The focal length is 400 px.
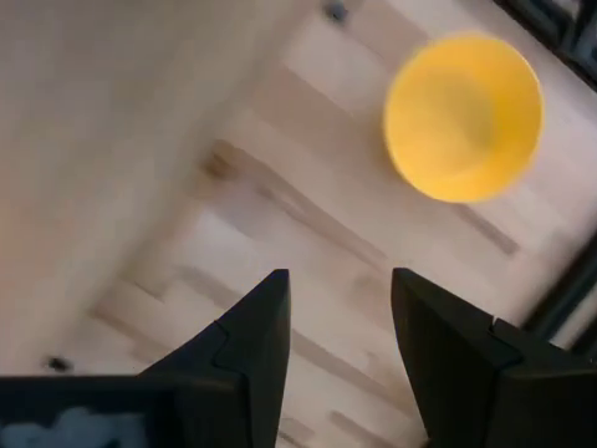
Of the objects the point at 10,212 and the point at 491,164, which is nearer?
the point at 10,212

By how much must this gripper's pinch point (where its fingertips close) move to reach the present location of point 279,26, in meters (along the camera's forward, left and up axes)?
(0.074, 0.023, 0.108)

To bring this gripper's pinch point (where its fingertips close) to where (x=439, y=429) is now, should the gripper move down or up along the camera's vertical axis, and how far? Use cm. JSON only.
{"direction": "down", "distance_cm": 2.2}

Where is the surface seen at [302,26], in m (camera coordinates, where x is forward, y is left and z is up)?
(0.320, -0.004, 0.157)

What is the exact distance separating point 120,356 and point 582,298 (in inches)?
16.53

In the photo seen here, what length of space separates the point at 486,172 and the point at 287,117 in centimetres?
17.0

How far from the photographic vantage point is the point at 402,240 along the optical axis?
352mm

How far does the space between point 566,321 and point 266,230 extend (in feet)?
0.943

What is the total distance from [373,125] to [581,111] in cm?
18.4

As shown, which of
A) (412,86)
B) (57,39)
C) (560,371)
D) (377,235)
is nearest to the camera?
(560,371)

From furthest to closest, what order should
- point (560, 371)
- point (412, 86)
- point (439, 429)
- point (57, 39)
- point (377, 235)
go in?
point (377, 235), point (412, 86), point (57, 39), point (439, 429), point (560, 371)

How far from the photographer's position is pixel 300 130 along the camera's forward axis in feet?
1.091

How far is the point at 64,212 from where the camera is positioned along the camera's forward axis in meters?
0.195

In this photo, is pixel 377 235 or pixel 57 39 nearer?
pixel 57 39

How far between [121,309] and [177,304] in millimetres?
48

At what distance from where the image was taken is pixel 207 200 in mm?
339

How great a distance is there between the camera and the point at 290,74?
1.068 feet

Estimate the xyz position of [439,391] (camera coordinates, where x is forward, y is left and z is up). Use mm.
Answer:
(77, -27, -32)

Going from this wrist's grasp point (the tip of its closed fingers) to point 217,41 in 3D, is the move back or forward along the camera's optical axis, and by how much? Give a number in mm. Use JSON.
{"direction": "forward", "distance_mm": 76}

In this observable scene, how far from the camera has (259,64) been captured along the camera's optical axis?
0.187m

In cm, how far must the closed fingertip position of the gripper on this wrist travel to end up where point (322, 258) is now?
24.2

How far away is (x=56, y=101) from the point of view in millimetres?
187

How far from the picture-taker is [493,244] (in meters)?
0.358

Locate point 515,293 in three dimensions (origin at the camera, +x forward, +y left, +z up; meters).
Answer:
(0.367, -0.202, -0.064)

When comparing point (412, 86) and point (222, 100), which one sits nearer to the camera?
point (222, 100)

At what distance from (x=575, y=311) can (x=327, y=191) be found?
0.838ft

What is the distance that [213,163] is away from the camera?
1.096 ft
